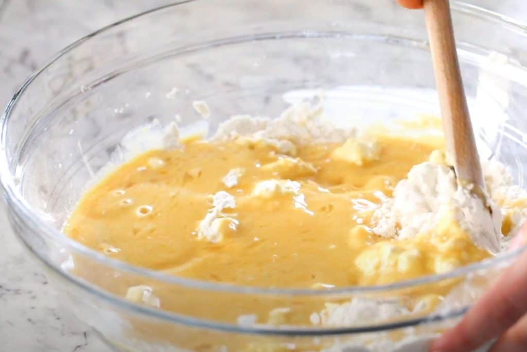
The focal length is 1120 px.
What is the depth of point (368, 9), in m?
0.661
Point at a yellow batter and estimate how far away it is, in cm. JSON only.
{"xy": [267, 216], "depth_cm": 57.1}
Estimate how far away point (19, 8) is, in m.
0.802
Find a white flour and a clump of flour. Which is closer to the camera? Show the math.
White flour: at (436, 205), depth ≈ 55.4 cm
Clump of flour: at (286, 129), depth ≈ 66.5 cm
Comparison: 55.4 < 66.5
Closer to the camera: white flour
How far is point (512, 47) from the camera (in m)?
0.634
